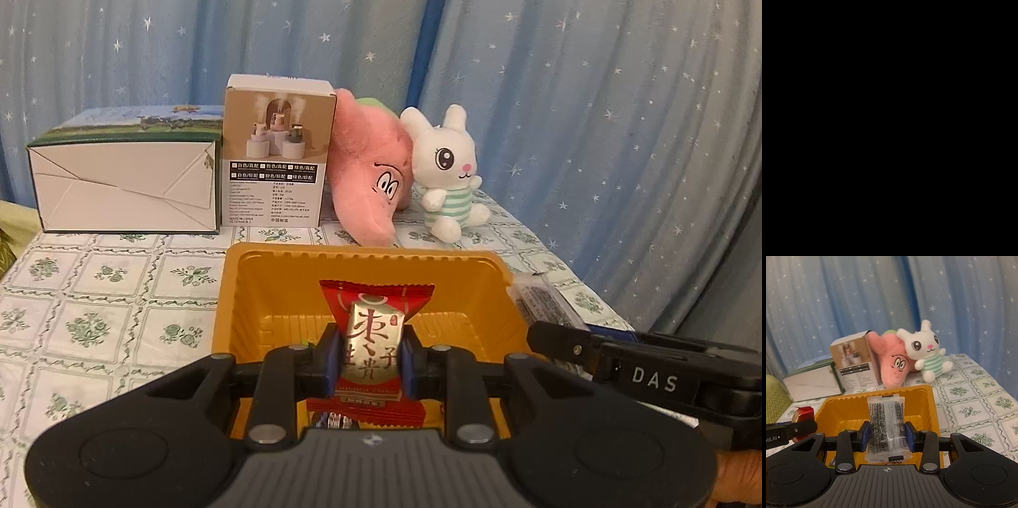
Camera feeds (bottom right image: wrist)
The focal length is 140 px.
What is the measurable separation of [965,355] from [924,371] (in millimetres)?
280

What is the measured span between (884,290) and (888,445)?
0.614 m

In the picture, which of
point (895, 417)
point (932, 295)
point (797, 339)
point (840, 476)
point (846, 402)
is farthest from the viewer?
point (797, 339)

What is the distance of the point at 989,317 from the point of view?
521mm

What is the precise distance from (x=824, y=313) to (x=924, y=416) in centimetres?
79.2

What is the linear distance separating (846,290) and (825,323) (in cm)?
24.6

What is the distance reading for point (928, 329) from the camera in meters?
0.441

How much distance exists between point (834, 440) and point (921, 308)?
1.979 ft

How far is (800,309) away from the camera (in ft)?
2.438

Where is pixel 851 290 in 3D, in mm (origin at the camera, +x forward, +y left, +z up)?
(619, 203, 478)

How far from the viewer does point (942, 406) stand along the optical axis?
0.342 metres

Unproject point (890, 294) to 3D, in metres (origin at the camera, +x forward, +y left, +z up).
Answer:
(0.536, 0.006, 0.373)

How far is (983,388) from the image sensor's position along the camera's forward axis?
35.2 cm

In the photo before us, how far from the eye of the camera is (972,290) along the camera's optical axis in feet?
1.603

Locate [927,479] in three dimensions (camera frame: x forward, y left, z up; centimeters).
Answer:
(4.7, -1.4, -3.9)

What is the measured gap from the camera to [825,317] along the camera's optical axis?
2.409 feet

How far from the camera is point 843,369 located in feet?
1.606

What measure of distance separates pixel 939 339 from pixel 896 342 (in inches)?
9.53

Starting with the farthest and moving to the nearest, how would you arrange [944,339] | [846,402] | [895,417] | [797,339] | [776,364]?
[776,364]
[797,339]
[944,339]
[846,402]
[895,417]

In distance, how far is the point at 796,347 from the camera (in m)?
0.951

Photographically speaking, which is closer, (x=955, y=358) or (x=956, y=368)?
(x=956, y=368)

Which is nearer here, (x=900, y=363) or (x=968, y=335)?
(x=900, y=363)

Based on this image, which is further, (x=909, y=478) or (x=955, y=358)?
(x=955, y=358)
